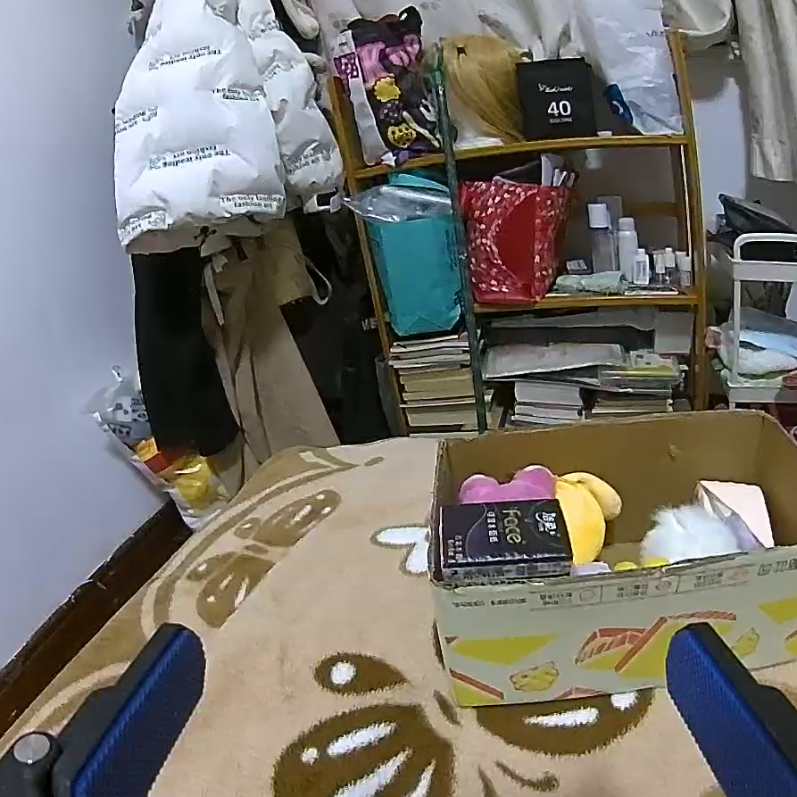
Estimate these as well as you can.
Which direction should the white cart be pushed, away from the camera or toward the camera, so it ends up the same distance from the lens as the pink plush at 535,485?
toward the camera

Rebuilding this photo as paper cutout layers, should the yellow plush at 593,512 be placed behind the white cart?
no

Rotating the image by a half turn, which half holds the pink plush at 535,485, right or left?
left

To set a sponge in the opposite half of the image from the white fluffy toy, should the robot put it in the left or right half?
left

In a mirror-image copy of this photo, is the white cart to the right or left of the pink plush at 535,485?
left

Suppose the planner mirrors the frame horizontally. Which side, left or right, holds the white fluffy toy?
left

